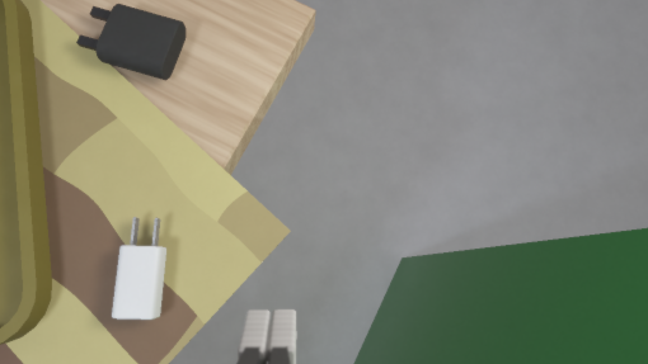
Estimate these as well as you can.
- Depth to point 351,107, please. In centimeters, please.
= 128.2
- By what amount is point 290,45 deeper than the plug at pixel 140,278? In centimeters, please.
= 5.6
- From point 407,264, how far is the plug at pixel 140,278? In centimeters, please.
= 94.8
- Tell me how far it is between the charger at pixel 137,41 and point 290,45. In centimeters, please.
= 9.8
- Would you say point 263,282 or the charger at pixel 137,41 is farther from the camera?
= point 263,282
